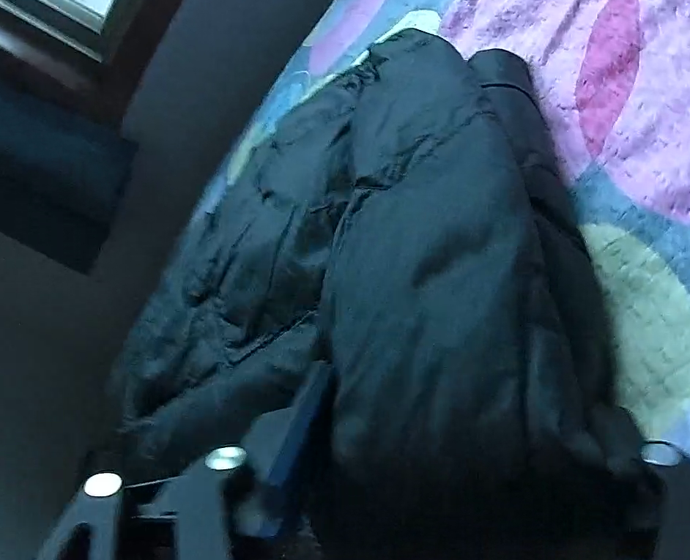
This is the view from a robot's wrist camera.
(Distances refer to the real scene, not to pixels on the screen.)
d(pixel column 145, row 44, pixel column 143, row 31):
0.02 meters
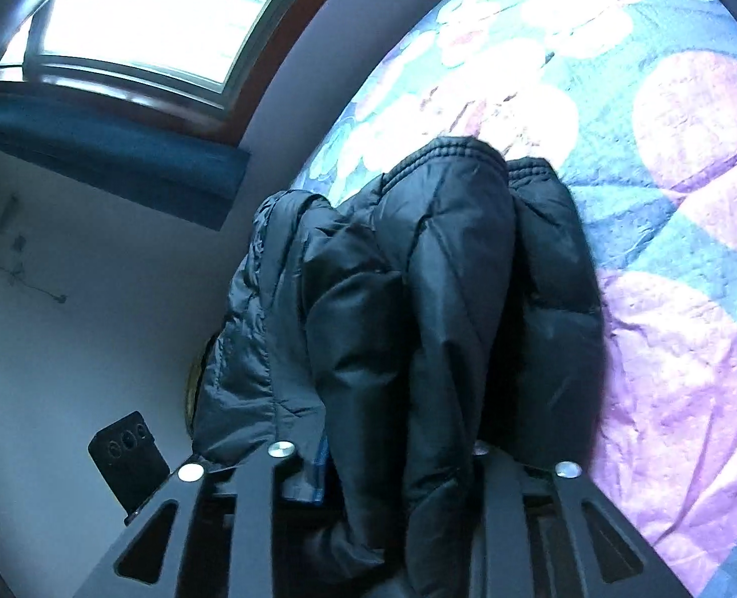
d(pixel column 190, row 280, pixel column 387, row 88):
1.24 meters
